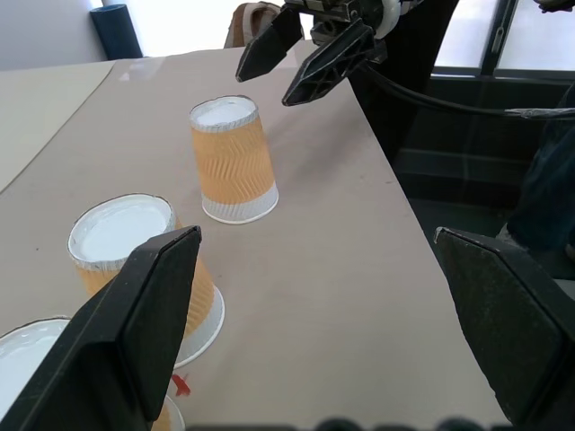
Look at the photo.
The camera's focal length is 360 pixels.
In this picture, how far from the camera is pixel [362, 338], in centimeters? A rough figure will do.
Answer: 22
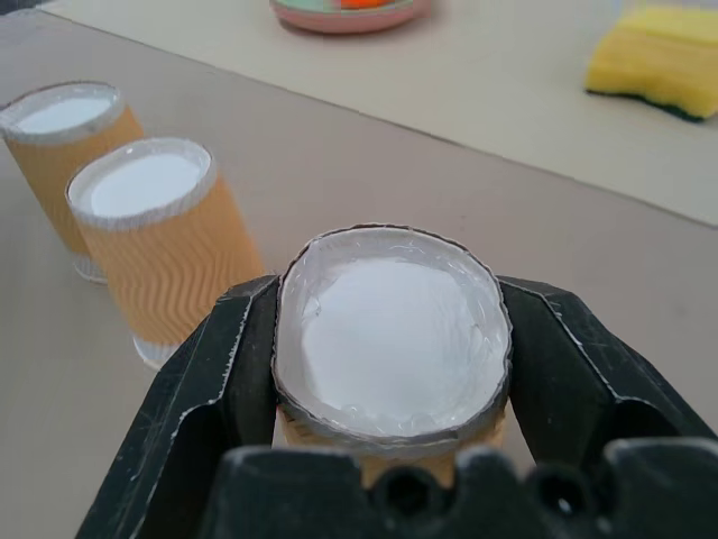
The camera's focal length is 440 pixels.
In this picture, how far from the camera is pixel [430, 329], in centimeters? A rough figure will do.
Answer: 9
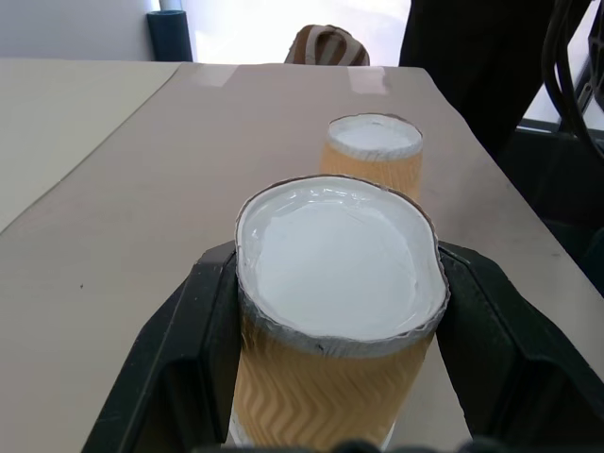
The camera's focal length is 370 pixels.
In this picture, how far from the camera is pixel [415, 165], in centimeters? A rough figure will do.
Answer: 23
